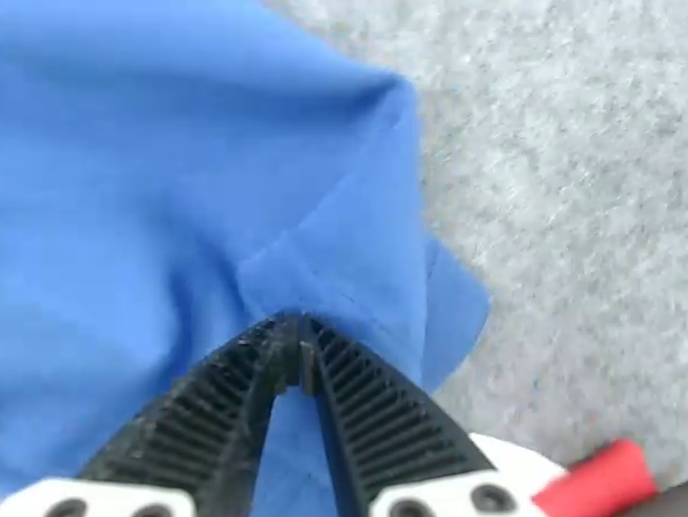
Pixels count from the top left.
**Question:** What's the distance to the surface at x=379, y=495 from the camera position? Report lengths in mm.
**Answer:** 76 millimeters

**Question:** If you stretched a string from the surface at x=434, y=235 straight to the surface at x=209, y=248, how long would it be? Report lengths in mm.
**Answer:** 66 millimeters

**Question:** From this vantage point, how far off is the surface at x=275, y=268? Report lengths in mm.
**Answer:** 144 millimeters

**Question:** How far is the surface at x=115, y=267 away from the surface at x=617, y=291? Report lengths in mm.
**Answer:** 154 millimeters

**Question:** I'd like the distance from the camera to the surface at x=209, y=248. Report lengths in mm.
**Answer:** 144 millimeters

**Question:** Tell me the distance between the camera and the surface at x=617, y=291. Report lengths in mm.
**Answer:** 172 millimeters

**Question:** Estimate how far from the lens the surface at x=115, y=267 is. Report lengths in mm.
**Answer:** 140 millimeters

